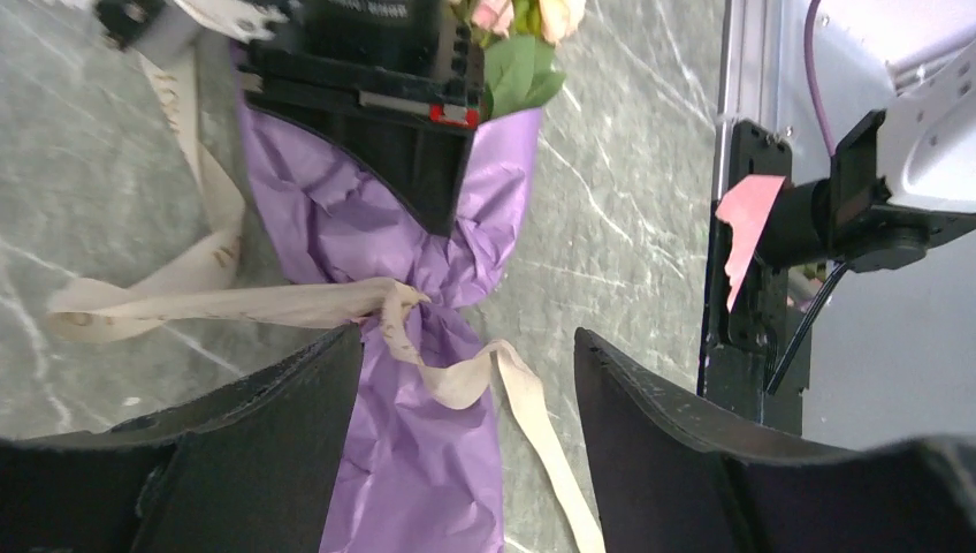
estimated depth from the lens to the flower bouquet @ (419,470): 20.2cm
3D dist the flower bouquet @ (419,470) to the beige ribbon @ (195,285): 13.4cm
